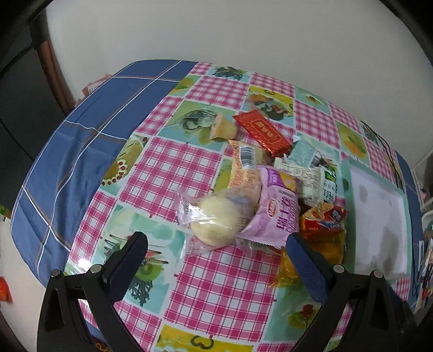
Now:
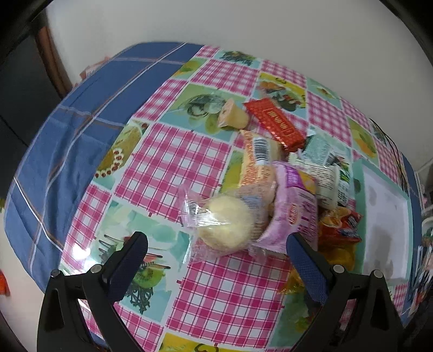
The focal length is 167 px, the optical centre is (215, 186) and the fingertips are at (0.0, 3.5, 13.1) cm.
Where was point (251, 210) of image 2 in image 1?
[236, 207]
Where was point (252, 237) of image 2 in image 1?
[238, 230]
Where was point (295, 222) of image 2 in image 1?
[274, 215]
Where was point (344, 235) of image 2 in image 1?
[325, 226]
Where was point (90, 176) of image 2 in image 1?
[97, 184]
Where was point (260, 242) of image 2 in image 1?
[244, 233]
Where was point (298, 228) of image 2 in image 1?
[278, 220]
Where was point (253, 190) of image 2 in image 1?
[240, 191]
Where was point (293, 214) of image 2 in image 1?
[272, 207]
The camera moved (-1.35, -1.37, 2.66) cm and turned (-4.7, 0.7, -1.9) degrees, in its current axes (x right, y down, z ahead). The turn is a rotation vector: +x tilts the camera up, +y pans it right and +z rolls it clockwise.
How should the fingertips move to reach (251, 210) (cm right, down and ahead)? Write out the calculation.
Match in image 1: (236, 207)
Lens distortion: small
Corrected for the turn = (236, 207) rotated by (4.7, -0.7, 1.9) degrees = (233, 194)
Disparity in x = 233 - 251 = -18 px
Pixels from centre = 233 - 215 = 18 px
Depth = (focal length * move right - pixels from centre * move ahead) / disparity = (167 * (-1.35) - 18 * 2.66) / (-18) = (-225.45 - 47.88) / (-18) = -273.33 / (-18) = 15.2 cm
Right of the camera = (x - centre x) * depth / focal length = (251 - 215) * 15.2 / 167 = 3.3 cm
Down from the camera = (y - centre y) * depth / focal length = (210 - 186) * 15.2 / 167 = 2.2 cm
From the fingertips = (right, down, depth) - fingertips = (3.3, 2.2, 15.2) - (0.0, 3.5, 13.1) = (3.3, -1.3, 2.1) cm
Between the fingers? no
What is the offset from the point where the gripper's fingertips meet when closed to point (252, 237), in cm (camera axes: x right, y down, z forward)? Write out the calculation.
Match in image 1: (238, 230)
Lens distortion: small
Corrected for the turn = (238, 230) rotated by (4.7, -0.7, 1.9) degrees = (234, 216)
Disparity in y = 216 - 237 = -21 px
Pixels from centre = 216 - 186 = 30 px
Depth = (focal length * move down - pixels from centre * move ahead) / disparity = (167 * (-1.37) - 30 * 2.66) / (-21) = (-228.79 - 79.8) / (-21) = -308.59 / (-21) = 14.7 cm
Right of the camera ≈ 3.4 cm
Down from the camera ≈ 4.7 cm
From the fingertips = (right, down, depth) - fingertips = (3.4, 4.7, 14.7) - (0.0, 3.5, 13.1) = (3.4, 1.2, 1.6) cm
Between the fingers? maybe
